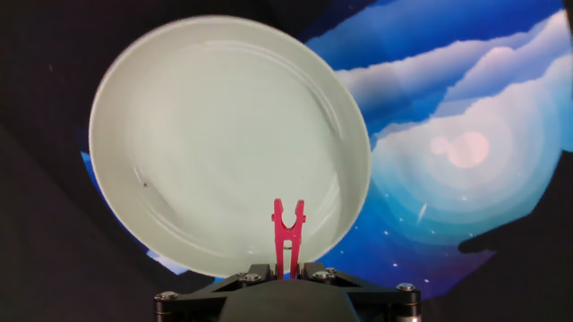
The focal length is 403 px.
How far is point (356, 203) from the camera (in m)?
0.296
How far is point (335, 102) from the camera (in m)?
0.274
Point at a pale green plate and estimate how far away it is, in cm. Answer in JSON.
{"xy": [179, 107], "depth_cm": 29.8}
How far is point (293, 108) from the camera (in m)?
0.293
